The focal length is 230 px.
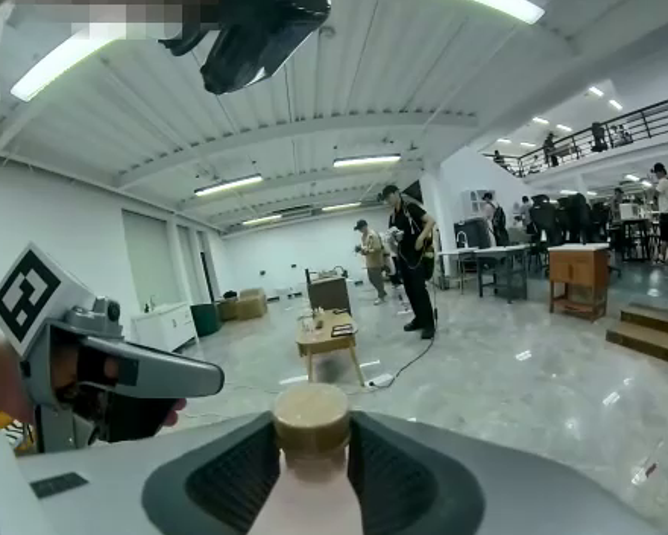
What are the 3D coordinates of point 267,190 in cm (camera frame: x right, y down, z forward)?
(-131.1, -156.9, 446.5)

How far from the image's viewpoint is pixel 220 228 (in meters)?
5.002

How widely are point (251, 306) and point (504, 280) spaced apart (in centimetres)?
499.3

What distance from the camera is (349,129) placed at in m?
2.870

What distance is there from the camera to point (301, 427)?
76mm

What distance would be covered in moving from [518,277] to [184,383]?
13.170 ft

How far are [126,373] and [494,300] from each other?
393.8cm

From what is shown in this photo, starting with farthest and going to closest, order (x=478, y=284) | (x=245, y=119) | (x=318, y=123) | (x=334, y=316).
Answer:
1. (x=478, y=284)
2. (x=318, y=123)
3. (x=245, y=119)
4. (x=334, y=316)

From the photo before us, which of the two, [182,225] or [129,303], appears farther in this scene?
[182,225]

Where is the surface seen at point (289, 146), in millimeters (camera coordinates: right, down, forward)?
(-668, -1885, 3363)

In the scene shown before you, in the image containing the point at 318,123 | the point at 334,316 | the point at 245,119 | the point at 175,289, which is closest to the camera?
the point at 334,316

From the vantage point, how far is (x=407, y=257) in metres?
2.357

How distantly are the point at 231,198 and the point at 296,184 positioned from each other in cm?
136.9

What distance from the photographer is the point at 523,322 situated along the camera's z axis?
2.057 m

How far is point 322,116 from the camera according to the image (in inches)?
108.12

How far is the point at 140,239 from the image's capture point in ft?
10.624

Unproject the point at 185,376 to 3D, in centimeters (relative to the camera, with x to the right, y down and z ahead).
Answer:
(-10.6, 7.6, 13.3)

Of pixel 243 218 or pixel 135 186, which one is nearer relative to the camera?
pixel 135 186

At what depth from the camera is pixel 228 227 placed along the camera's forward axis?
5.003 m

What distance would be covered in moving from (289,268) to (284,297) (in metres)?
0.672

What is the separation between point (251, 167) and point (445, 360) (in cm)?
397.9

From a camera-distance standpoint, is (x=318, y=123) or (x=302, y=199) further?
(x=302, y=199)

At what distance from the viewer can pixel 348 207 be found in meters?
5.191
